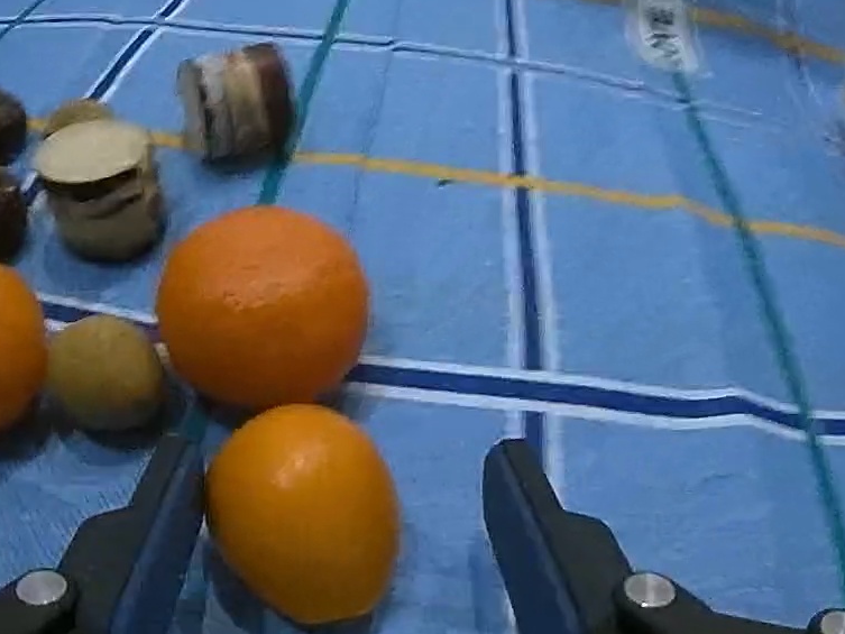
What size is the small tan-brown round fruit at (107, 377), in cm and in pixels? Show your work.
Actual size ~ 2.5 cm
Edge pixels: (105, 433), (111, 315)
Size in pixels = sqrt((111 - 105)**2 + (433 - 315)**2) = 118 px
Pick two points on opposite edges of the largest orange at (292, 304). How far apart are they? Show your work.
Actual size ~ 4.6 cm
Edge pixels: (157, 327), (369, 291)
Size in pixels = sqrt((369 - 157)**2 + (327 - 291)**2) = 215 px
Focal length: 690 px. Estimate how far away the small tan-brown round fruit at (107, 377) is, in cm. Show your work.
Depth = focal length * actual size / size in pixels = 690 * 2.5 / 118 = 14.6 cm
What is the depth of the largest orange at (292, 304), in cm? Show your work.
Depth = focal length * actual size / size in pixels = 690 * 4.6 / 215 = 14.8 cm
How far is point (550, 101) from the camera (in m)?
0.24
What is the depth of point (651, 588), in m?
0.07
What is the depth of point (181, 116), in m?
0.23
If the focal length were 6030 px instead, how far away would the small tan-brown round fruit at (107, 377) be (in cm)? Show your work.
Depth = focal length * actual size / size in pixels = 6030 * 2.5 / 118 = 127.8 cm
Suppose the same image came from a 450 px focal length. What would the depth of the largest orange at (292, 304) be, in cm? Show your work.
Depth = focal length * actual size / size in pixels = 450 * 4.6 / 215 = 9.6 cm
